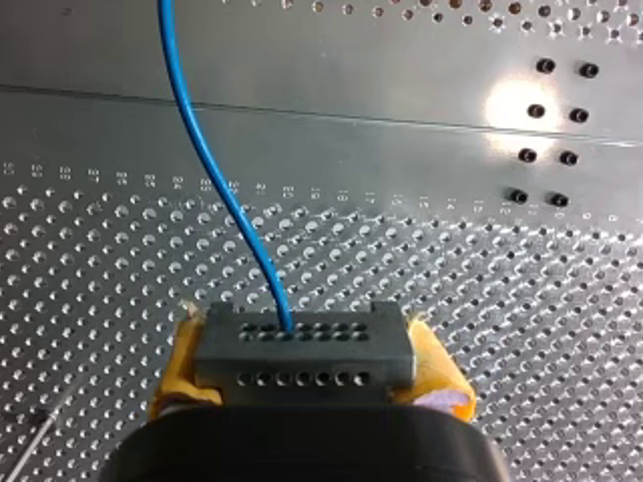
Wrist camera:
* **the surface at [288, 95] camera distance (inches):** 16.6
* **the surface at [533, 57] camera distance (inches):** 16.6
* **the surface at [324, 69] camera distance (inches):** 16.4
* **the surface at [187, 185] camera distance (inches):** 17.1
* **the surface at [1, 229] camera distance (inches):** 17.2
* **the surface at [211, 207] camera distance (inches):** 17.4
